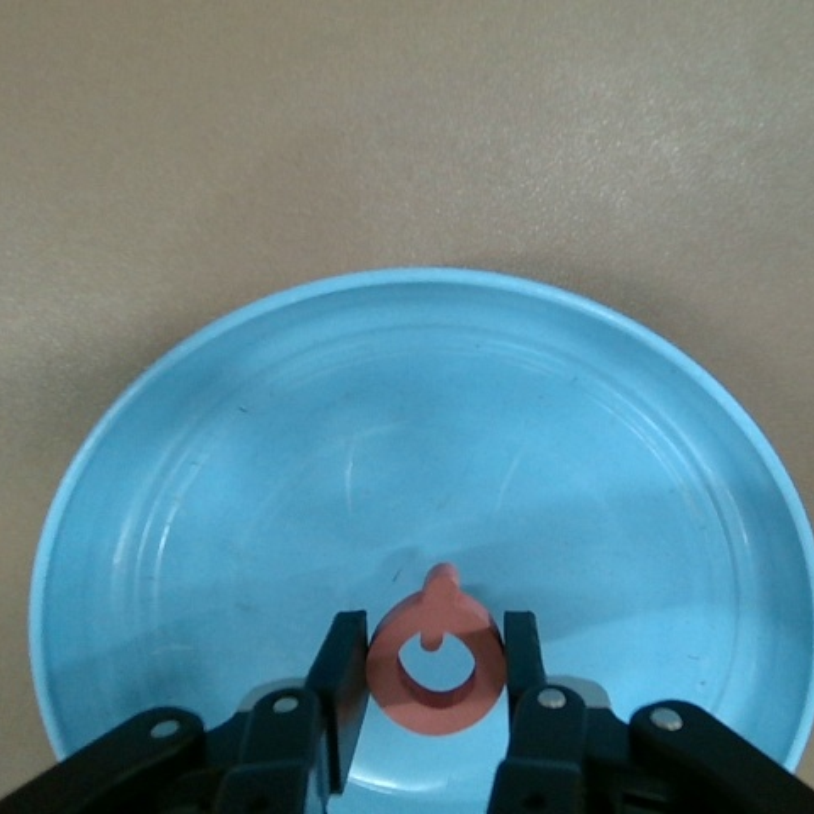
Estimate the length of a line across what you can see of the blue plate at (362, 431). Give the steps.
Actual size: about 17.8 cm
Edge pixels: (51, 510), (805, 520)
Size in pixels = sqrt((805 - 51)^2 + (520 - 510)^2) = 754 px
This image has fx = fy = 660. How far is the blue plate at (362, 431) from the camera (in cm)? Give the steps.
Distance = focal length * actual size / size in pixels = 660 * 17.8 / 754 = 15.6 cm
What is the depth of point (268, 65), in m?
0.157
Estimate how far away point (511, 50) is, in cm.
15.7
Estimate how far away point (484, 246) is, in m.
0.167
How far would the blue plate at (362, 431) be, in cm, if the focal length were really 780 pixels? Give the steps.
Distance = focal length * actual size / size in pixels = 780 * 17.8 / 754 = 18.4 cm
